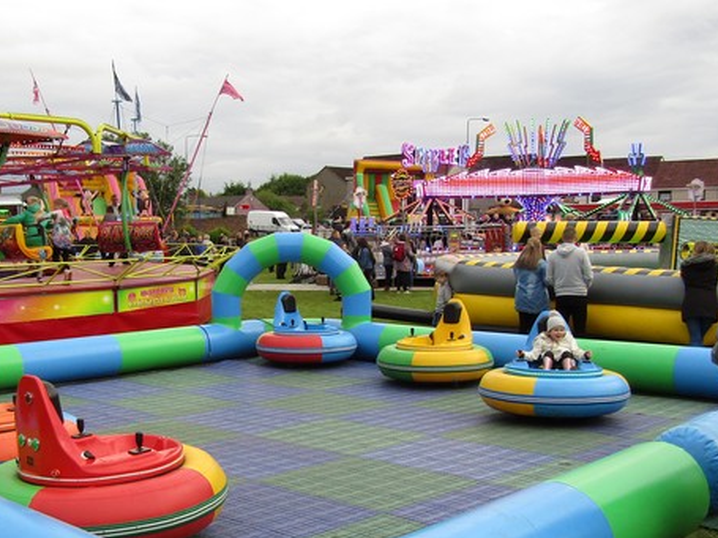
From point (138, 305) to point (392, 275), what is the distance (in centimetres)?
811

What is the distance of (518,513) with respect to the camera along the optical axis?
3371 millimetres

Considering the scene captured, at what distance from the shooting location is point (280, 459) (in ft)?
18.1

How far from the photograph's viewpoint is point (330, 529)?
4.20 metres

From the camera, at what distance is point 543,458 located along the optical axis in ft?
18.3

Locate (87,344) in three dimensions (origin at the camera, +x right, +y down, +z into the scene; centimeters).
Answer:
(-267, 74, 853)

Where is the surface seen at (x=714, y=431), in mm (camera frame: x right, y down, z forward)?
(1837, 849, 4677)

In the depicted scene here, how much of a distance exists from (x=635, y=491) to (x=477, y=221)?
26967mm

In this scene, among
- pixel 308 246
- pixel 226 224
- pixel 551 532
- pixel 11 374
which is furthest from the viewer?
pixel 226 224

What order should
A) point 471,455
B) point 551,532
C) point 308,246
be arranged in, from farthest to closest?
point 308,246
point 471,455
point 551,532

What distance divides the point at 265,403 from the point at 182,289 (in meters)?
6.11

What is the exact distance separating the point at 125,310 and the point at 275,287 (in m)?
8.70

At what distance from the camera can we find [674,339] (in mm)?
9933

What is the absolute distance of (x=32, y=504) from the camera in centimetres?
365

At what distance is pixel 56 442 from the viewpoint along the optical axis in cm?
379

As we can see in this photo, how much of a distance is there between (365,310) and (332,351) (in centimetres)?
97

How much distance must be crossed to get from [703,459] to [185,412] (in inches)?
161

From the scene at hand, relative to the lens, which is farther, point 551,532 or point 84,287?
point 84,287

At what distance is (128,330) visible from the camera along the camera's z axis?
11.9 metres

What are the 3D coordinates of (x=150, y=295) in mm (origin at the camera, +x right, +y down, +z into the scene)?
(-2935, 380, 12313)

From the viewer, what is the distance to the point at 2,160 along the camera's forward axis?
12223 millimetres

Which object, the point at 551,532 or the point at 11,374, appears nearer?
the point at 551,532

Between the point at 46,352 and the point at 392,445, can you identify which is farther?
the point at 46,352
